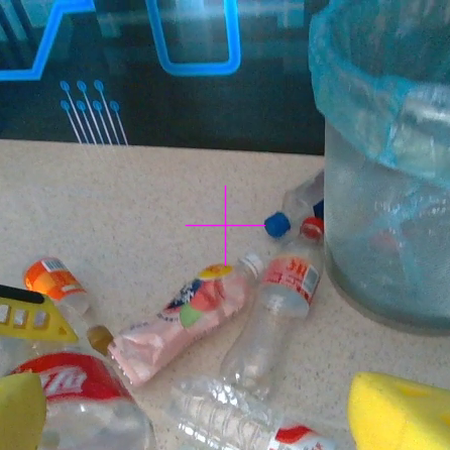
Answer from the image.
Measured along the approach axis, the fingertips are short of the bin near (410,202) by 8.8 inches.
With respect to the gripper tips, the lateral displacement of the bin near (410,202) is 6.7 inches to the right.
